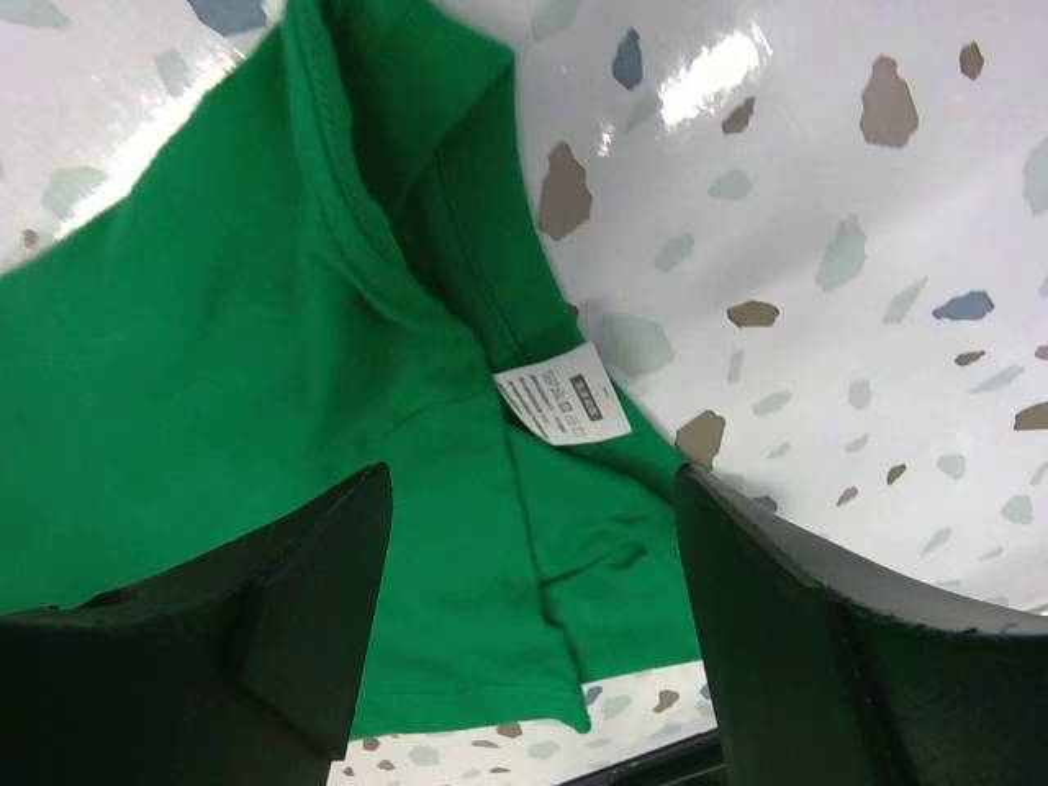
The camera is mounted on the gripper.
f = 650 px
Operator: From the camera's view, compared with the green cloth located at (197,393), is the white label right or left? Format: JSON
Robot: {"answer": "right"}
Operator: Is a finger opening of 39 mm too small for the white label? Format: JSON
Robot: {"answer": false}
